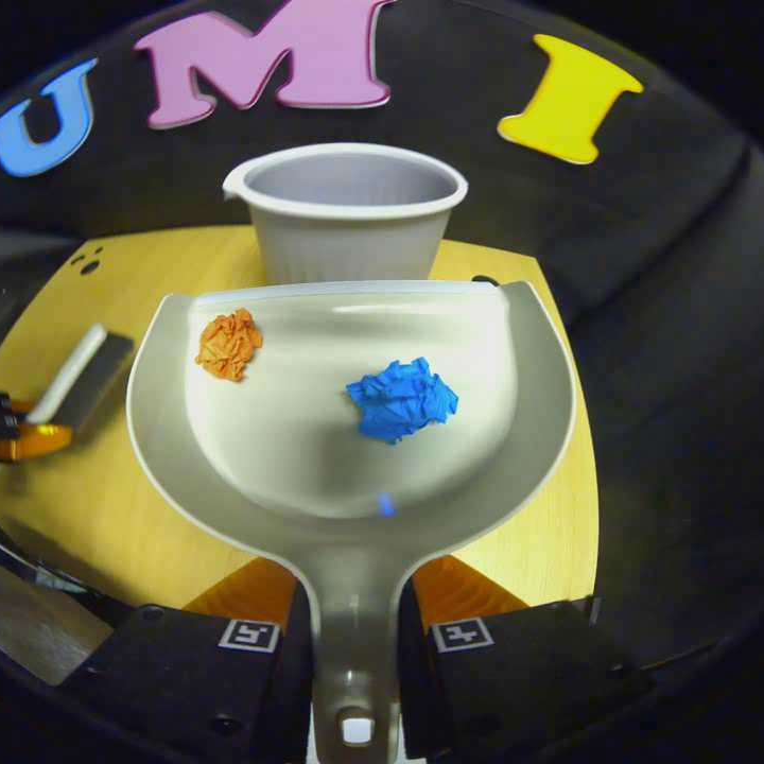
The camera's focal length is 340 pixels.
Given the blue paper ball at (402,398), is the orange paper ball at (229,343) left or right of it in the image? Left.
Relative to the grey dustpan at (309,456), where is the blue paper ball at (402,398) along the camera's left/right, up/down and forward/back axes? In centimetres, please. 4.8cm to the right, 3.4cm up and 0.2cm forward.
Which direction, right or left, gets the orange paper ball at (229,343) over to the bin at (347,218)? Right.
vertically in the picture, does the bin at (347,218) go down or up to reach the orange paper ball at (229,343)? Down.
